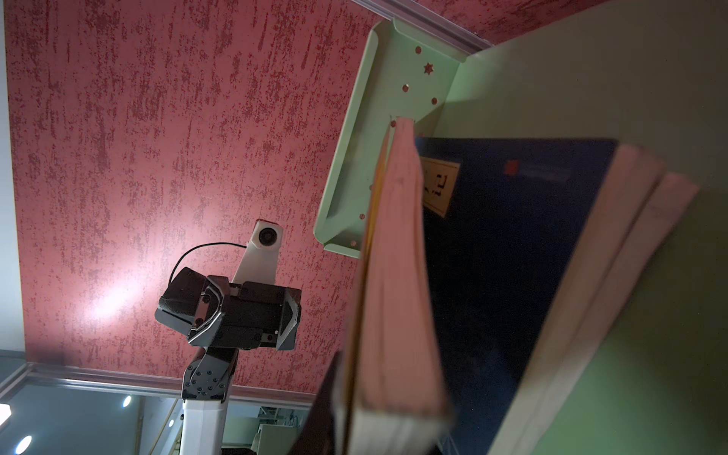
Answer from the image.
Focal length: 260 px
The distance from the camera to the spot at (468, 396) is 11cm.
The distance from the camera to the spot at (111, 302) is 64cm.
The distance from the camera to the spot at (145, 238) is 60cm.
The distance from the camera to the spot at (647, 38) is 10cm.
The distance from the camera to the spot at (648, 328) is 8cm.
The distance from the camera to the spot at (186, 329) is 35cm.
